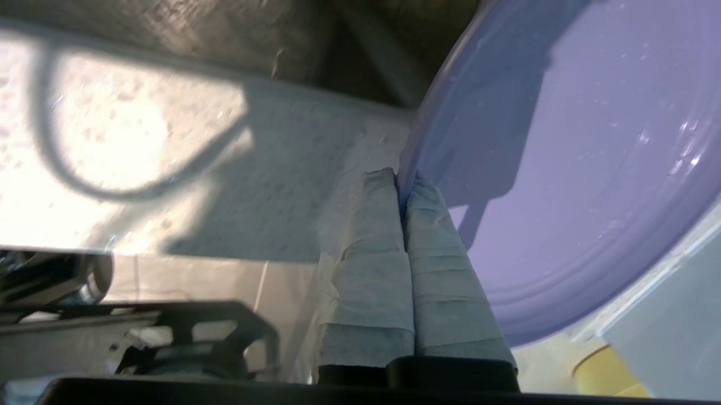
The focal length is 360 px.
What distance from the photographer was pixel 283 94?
0.158 metres

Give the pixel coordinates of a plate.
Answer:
(563, 185)

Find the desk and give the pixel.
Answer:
(141,147)
